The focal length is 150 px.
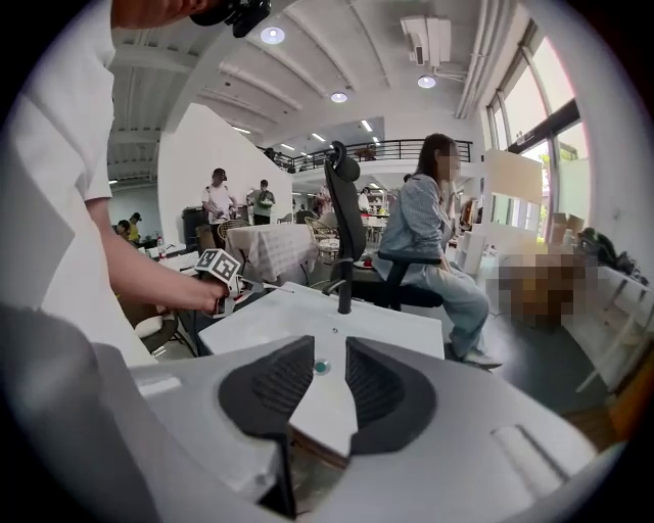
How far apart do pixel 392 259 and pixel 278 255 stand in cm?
97.0

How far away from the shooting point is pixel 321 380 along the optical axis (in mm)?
274

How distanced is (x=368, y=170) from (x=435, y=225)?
19.821 ft

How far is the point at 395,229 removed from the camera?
0.701 metres

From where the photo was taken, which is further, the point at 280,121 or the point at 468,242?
the point at 280,121

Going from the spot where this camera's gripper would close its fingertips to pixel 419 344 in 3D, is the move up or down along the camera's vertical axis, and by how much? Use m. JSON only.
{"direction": "down", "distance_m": 0.165}

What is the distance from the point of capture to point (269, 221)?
4.041 metres

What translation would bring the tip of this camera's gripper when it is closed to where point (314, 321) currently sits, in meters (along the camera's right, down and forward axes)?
(-0.032, 0.131, 0.350)

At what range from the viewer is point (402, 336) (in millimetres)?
377

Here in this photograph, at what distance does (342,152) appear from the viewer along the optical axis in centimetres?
65.0

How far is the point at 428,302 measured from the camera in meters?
0.624

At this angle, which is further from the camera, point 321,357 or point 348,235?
point 348,235

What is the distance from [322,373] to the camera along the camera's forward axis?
0.291m

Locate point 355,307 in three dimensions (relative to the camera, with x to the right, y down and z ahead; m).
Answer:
(0.097, 0.160, 0.514)

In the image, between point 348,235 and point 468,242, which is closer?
point 348,235

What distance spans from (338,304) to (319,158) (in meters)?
7.477

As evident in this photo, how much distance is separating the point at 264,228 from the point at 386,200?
5910 millimetres

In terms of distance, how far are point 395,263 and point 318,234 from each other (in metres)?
1.232

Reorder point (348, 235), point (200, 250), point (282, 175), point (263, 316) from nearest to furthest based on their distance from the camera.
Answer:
1. point (263, 316)
2. point (348, 235)
3. point (200, 250)
4. point (282, 175)

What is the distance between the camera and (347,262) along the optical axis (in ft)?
1.439

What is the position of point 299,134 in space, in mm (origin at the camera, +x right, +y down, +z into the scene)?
(-1100, -5217, 5236)

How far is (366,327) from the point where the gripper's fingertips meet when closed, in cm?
36.8

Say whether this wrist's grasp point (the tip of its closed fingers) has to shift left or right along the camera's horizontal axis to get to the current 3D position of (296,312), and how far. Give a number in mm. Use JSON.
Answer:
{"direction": "left", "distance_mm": 93}

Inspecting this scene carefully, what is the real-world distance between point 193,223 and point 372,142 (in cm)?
652.8

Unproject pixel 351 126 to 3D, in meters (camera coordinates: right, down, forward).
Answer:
(1.009, -5.657, 5.197)

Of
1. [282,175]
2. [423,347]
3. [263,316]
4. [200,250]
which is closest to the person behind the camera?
[423,347]

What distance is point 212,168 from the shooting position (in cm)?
256.3
